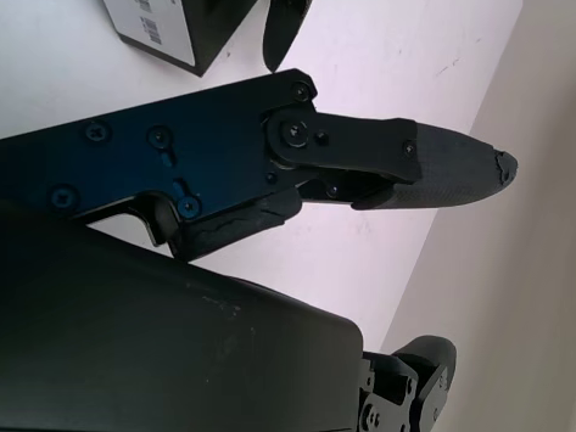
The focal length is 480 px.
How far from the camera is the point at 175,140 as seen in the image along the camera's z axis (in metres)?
0.081

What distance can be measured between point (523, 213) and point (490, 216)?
0.053 metres

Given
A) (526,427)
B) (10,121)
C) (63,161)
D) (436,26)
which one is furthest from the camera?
(526,427)

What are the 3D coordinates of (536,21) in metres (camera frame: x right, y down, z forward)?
(0.458, -0.360, 0.832)

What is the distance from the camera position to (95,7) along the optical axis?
0.204 metres

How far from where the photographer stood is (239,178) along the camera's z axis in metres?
0.084

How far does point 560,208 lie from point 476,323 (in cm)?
23.4

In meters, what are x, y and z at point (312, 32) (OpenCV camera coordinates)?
(0.017, -0.128, 0.328)

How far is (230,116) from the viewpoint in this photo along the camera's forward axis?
86mm

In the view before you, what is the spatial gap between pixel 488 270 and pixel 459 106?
10.61 inches

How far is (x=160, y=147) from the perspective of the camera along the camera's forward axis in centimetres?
8.0

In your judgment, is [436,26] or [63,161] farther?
[436,26]

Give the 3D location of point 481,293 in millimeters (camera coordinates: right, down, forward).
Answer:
(308, 124, 741)

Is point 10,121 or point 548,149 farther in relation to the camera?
point 548,149

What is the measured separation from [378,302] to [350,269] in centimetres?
14.5

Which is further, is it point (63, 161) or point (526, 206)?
point (526, 206)

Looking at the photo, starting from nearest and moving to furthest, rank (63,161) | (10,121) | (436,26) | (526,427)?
1. (63,161)
2. (10,121)
3. (436,26)
4. (526,427)

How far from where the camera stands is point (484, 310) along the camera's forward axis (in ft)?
2.409

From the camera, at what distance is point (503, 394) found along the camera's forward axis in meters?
0.698

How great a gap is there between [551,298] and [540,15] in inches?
20.43

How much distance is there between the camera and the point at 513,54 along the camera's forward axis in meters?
0.826

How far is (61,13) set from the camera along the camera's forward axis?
195mm

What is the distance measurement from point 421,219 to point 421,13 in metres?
0.338
